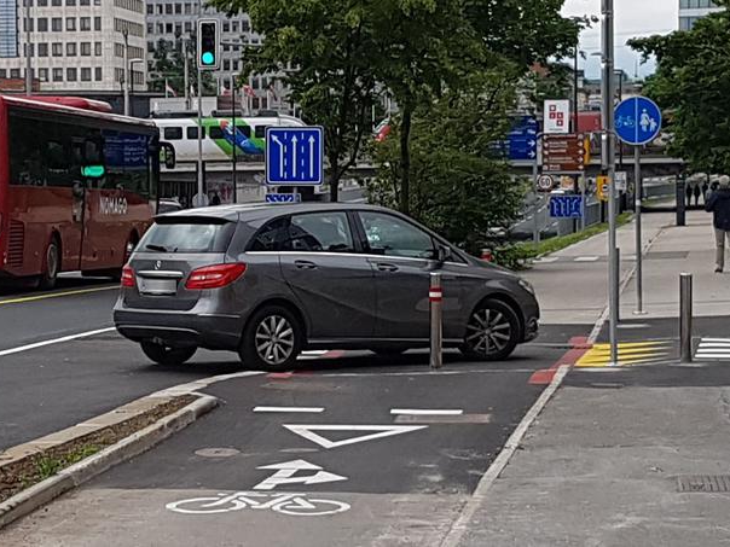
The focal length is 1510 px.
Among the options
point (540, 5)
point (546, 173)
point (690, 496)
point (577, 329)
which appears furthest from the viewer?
point (546, 173)

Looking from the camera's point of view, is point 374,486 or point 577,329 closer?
point 374,486

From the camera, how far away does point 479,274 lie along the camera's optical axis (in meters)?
16.1

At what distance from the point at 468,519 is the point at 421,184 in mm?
24128

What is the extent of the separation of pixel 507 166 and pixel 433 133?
180cm

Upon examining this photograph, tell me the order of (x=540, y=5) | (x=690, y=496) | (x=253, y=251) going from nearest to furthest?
1. (x=690, y=496)
2. (x=253, y=251)
3. (x=540, y=5)

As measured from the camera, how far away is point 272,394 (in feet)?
43.5

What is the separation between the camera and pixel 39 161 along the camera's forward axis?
26.4 m

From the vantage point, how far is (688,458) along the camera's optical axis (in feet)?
32.6

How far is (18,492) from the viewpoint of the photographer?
28.3 feet

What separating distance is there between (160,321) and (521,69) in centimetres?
2156

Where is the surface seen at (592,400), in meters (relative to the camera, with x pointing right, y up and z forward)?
(1.89, -1.05, 12.57)

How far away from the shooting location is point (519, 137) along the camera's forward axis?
36.7 m

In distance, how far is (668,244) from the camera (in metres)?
46.5

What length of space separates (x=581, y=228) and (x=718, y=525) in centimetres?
5965

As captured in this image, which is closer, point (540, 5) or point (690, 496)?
point (690, 496)

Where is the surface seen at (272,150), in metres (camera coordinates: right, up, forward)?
(-1.36, 1.81, 22.18)

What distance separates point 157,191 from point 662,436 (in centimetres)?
2397

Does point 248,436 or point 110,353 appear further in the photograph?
point 110,353

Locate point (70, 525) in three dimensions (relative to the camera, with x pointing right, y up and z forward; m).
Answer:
(-1.59, -1.36, 8.13)

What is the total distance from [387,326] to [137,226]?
17124 millimetres

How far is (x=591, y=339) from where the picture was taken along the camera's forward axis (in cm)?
1919

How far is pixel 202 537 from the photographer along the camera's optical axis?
25.7 ft
